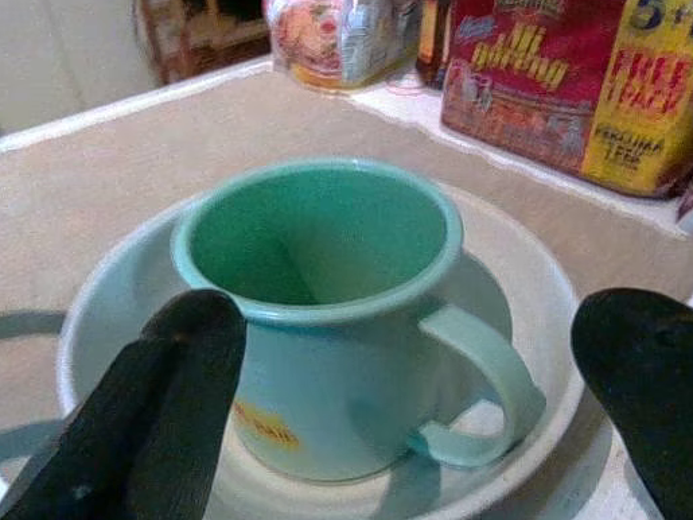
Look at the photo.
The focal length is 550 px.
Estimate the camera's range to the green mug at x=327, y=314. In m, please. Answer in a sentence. The distance between the lens and the green mug at x=327, y=314 is 0.128 metres.
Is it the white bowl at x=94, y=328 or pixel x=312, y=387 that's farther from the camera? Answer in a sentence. Between the white bowl at x=94, y=328 and pixel x=312, y=387, the more distant from the lens is the white bowl at x=94, y=328.
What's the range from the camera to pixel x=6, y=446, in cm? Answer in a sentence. Seen from the camera, pixel x=6, y=446 lies at a depth of 20.9 centimetres.
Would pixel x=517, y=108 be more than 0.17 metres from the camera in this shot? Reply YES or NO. YES
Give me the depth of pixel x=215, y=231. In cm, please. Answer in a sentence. From the viewpoint of this photo, pixel x=215, y=231 is 17.2 centimetres away.
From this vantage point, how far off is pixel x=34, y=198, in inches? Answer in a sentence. From the viewpoint of this photo, pixel x=34, y=198 is 13.5 inches away.
